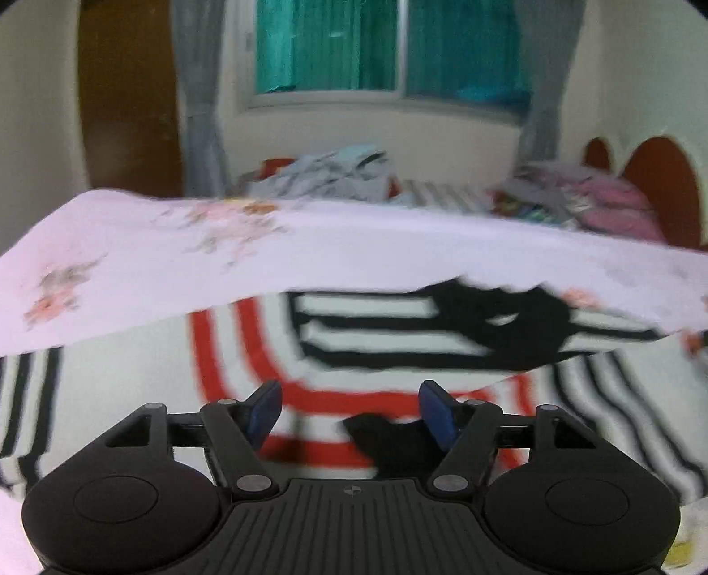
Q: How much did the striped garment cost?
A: The photo doesn't show a price, so I can't tell what the garment cost.
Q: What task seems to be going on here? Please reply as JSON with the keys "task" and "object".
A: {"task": "handling or folding clothing", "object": "striped garment"}
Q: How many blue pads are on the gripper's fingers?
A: There are two blue pads.
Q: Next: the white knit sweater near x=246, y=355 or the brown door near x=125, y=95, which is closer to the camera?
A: white knit sweater
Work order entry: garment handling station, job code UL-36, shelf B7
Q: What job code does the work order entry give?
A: The job code given is UL-36.
